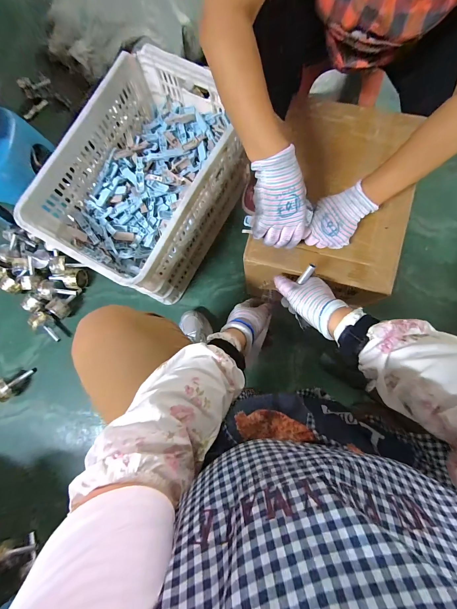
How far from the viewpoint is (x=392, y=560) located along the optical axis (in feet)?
0.468

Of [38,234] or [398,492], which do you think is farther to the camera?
[38,234]

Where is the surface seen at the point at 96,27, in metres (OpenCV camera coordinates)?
(-0.432, -0.906, 0.861)

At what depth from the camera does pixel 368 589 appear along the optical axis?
0.134 metres

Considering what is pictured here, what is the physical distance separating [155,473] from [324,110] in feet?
2.360

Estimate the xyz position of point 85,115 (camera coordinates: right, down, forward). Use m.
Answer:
(-0.355, -0.468, 0.652)

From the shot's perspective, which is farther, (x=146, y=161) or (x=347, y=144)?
(x=146, y=161)

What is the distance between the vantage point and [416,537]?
179mm

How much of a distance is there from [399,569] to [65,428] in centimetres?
95.4

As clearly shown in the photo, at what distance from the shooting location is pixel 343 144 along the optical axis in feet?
1.833

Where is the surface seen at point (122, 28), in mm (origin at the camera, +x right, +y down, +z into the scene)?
(-340, -885, 846)

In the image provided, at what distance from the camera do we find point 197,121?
2.464 ft

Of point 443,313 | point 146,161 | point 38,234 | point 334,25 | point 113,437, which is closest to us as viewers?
point 113,437

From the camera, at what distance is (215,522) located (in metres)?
0.188

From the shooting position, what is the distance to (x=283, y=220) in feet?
1.406

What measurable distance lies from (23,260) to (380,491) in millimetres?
1090

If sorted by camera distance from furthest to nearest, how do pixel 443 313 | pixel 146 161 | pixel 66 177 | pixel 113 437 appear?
pixel 443 313 > pixel 146 161 > pixel 66 177 > pixel 113 437

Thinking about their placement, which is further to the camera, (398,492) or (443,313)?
(443,313)

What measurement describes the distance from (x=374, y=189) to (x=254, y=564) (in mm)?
538

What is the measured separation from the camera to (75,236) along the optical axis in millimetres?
742

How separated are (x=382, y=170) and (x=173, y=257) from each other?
0.486m

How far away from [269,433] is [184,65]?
879 millimetres

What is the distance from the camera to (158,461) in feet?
0.837
